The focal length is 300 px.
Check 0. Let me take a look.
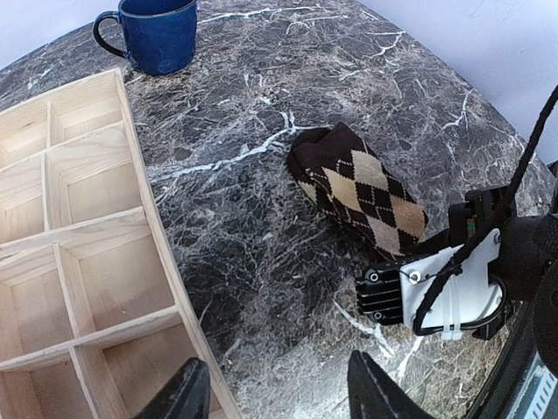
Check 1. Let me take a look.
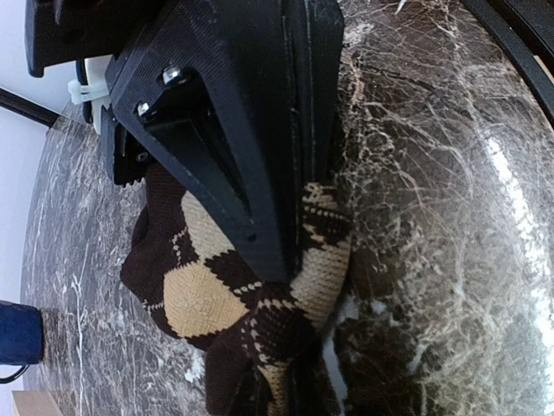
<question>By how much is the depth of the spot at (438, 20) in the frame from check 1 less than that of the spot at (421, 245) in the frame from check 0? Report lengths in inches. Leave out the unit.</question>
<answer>4.3</answer>
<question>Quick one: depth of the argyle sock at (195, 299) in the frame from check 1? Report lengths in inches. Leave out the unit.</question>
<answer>4.4</answer>
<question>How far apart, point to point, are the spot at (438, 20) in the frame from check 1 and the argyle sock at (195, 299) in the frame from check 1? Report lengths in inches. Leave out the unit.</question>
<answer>6.2</answer>
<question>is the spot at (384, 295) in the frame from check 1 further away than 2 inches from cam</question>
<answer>yes</answer>
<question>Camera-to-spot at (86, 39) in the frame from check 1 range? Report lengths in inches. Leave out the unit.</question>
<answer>2.2</answer>
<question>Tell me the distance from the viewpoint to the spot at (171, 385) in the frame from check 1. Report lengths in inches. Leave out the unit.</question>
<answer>5.3</answer>
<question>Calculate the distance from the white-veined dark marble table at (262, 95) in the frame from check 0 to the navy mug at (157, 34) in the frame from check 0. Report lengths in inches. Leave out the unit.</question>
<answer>5.3</answer>
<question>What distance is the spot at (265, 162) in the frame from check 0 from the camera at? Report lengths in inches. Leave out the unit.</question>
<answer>11.0</answer>
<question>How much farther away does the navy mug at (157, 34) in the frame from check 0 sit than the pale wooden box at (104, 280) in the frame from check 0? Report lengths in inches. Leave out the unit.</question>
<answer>2.0</answer>
